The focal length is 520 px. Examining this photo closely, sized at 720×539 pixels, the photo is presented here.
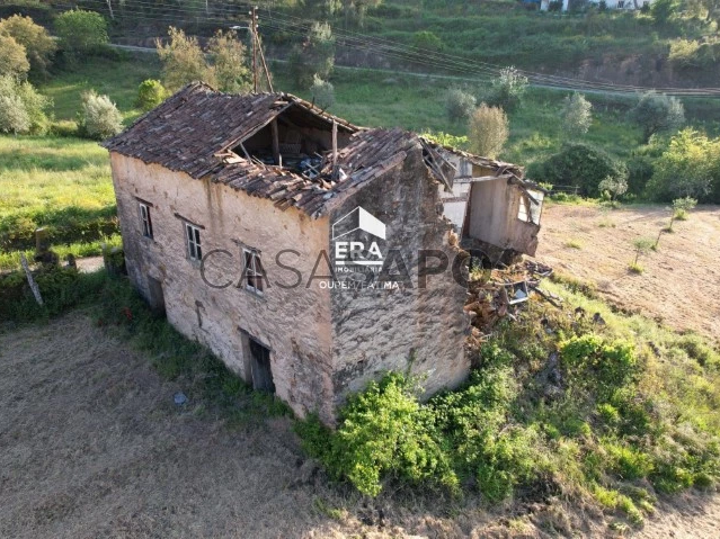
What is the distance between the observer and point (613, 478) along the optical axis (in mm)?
11336

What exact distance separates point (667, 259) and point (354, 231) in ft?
59.3

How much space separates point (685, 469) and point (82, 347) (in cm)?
1520

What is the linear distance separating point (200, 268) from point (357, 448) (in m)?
5.70

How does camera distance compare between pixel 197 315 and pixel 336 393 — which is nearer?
pixel 336 393

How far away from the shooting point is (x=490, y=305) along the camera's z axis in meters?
13.4

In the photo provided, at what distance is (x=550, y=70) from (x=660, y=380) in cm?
4552

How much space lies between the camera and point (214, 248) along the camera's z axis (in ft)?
37.7

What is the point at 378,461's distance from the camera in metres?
9.76

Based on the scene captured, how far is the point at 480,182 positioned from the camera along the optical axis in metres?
17.7

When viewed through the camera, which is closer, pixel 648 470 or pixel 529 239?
pixel 648 470

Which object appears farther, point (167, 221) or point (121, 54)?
point (121, 54)

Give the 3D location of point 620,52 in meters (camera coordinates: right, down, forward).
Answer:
(25.32, -21.18, 50.97)

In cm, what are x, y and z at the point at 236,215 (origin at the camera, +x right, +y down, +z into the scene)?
(-254, -111, 1050)

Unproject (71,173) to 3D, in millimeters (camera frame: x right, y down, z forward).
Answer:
(-14633, -4856, 25760)

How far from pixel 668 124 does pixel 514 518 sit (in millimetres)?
37174

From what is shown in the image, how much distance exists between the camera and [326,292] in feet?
29.9

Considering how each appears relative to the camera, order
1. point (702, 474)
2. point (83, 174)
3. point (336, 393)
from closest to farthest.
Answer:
point (336, 393) < point (702, 474) < point (83, 174)

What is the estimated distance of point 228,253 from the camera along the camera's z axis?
439 inches

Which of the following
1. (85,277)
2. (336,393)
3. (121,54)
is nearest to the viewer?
(336,393)

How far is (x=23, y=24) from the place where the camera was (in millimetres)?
41623

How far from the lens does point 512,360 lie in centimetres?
1293

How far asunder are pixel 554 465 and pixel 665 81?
166 ft
